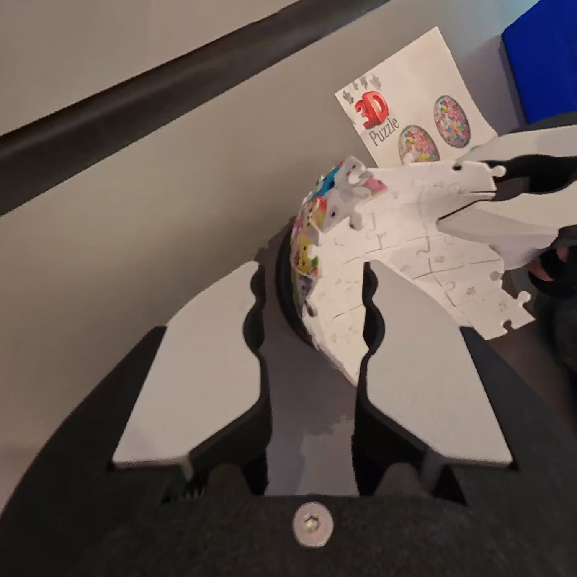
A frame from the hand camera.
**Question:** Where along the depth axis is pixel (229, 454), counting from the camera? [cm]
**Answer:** about 6.9 cm

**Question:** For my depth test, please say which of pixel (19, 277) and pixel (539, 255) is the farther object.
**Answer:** pixel (539, 255)

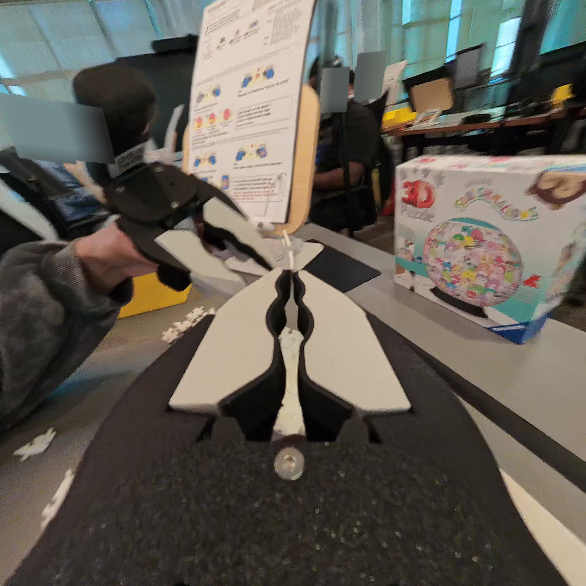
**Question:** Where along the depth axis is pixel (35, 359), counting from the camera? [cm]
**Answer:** about 26.9 cm

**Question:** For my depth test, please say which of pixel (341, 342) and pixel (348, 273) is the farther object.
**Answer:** pixel (348, 273)

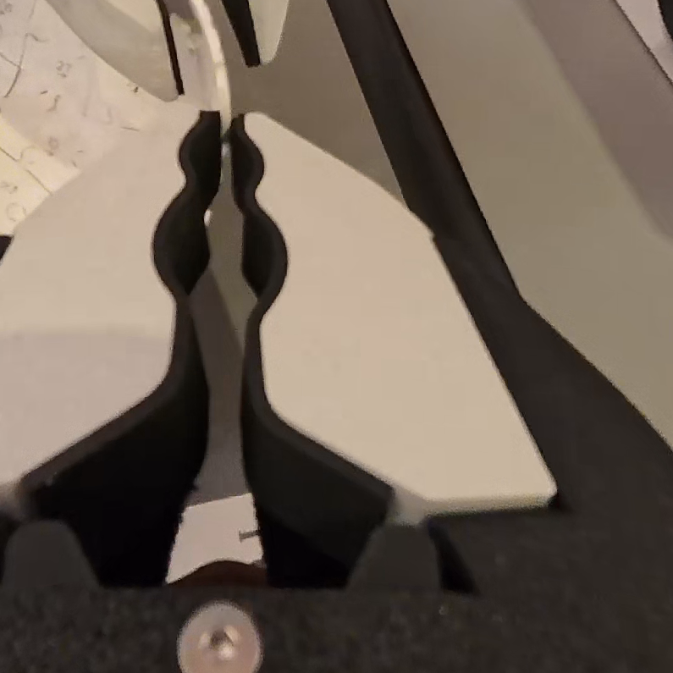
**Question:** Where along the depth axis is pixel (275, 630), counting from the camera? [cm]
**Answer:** about 5.7 cm

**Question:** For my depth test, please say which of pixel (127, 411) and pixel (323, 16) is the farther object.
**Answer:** pixel (323, 16)

